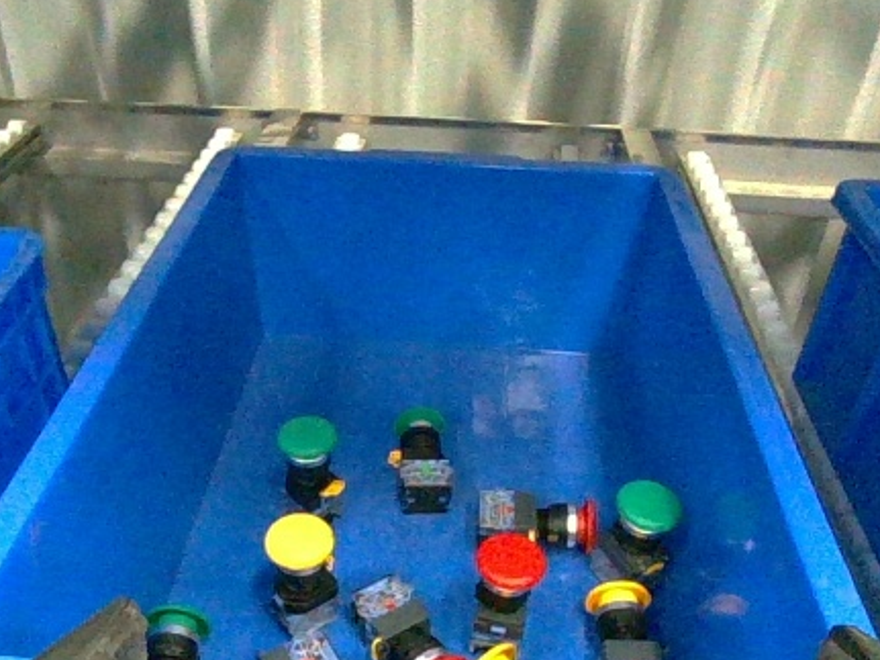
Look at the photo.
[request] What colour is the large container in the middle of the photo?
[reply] The large container is blue.
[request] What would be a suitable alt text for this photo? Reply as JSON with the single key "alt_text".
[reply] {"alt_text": "Green, red and yellow mushroom-head push-button switches scattered on the floor of a deep blue plastic bin."}
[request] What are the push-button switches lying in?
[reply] The push-button switches are lying in a large open bin.
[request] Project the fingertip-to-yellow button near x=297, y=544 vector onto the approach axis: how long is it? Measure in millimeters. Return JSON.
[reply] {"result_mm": 299}
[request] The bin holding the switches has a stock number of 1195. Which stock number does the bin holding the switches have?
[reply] Stock number 1195
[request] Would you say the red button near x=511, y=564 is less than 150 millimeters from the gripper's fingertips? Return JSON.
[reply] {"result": false}
